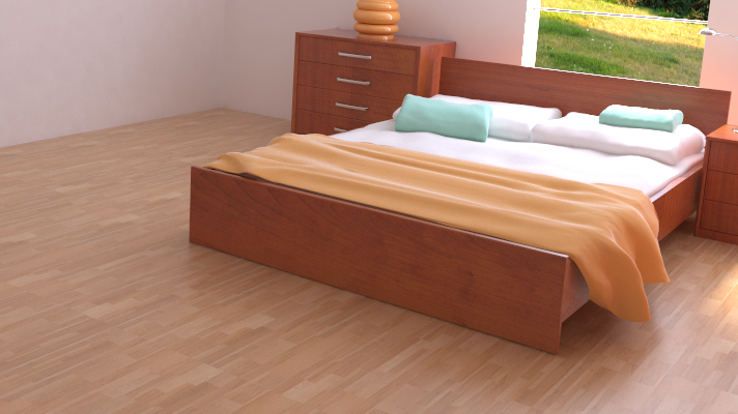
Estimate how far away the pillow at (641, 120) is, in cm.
410.4
